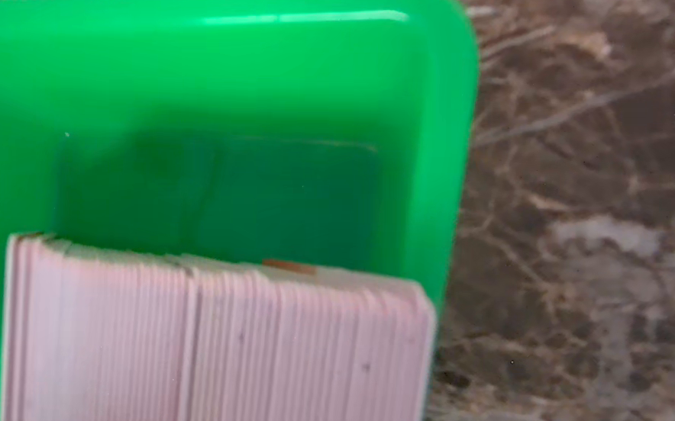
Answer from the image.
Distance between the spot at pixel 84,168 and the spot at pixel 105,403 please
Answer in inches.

2.7 in

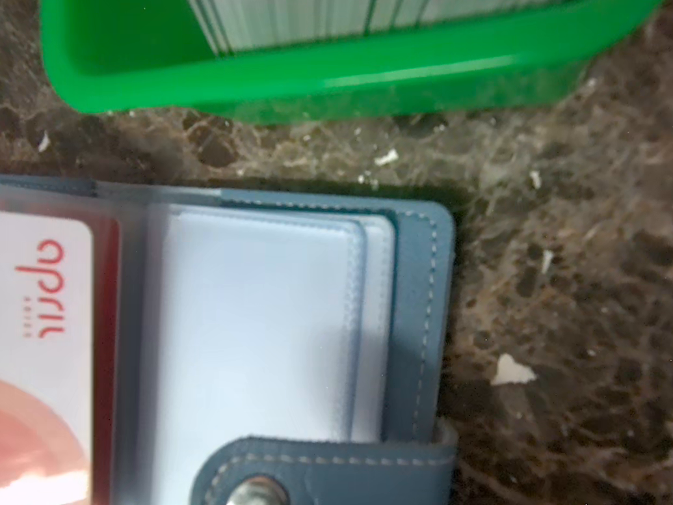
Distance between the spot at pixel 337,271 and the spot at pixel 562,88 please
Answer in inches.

2.1 in

